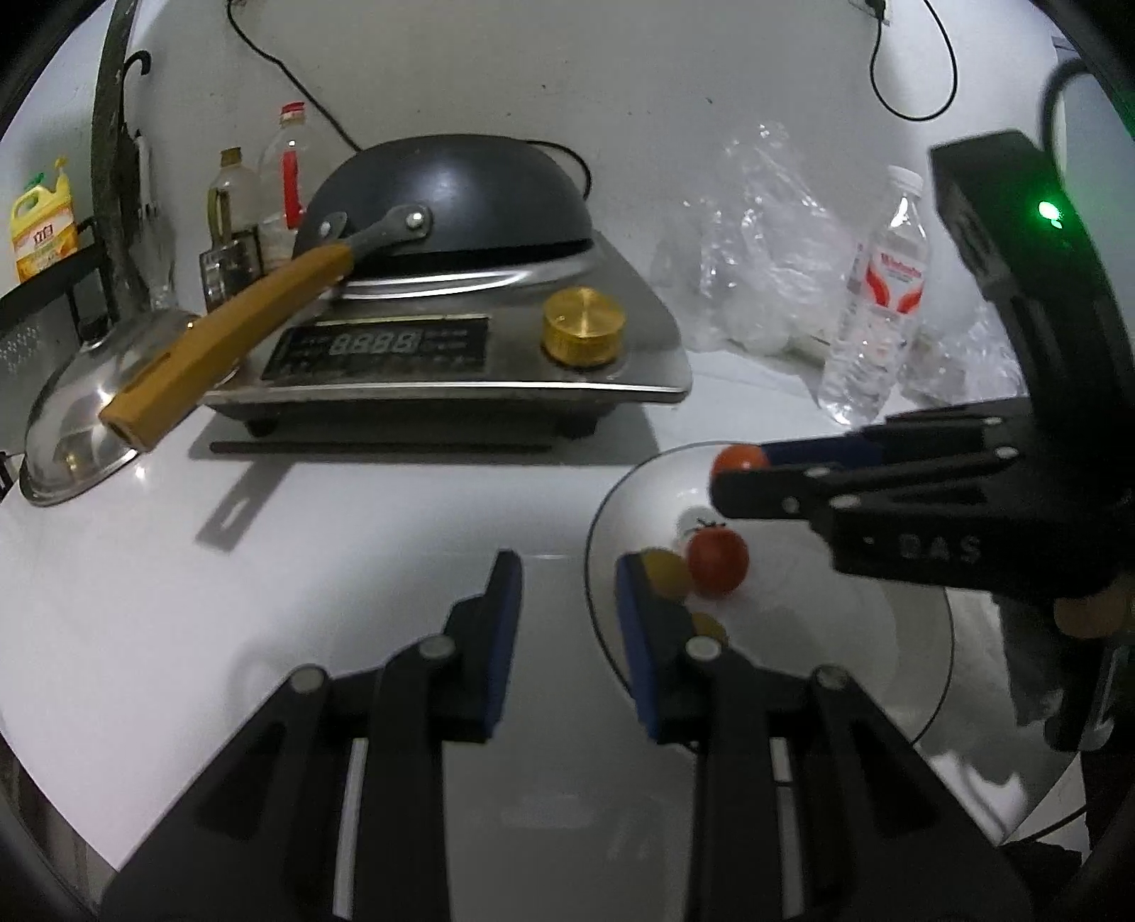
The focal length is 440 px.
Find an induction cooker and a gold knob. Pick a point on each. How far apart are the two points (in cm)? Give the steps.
Induction cooker: at (462, 354), depth ≈ 20.5 cm
Gold knob: at (584, 326), depth ≈ 18.9 cm
Difference across the image ≈ 6.0 cm
Depth difference = 20.5 - 18.9 = 1.6 cm
Straight-line distance = √(difference across the image² + depth difference²) = √(6.0² + 1.6²) = 6.2 cm
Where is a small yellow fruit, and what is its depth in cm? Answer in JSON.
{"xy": [667, 571], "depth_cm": 15.7}
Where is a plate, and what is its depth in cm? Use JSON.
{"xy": [816, 638], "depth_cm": 15.6}
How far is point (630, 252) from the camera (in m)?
0.571
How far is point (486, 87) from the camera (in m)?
0.414
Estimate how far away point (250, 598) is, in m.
0.158
